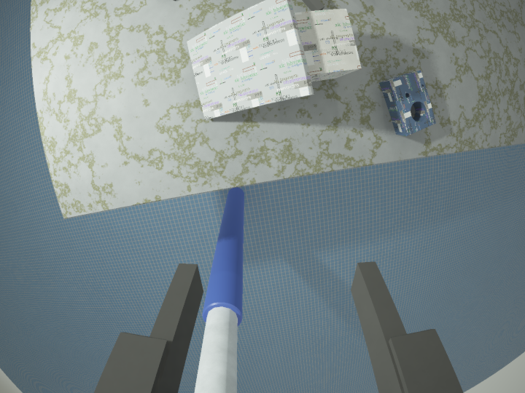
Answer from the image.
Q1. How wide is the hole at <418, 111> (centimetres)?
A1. 3.9

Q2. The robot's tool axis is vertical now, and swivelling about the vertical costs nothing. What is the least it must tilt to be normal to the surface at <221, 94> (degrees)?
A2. 38

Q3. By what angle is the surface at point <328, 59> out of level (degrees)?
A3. 0

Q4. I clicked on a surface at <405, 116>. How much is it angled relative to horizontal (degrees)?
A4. 1

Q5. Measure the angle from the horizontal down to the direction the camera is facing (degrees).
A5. 72

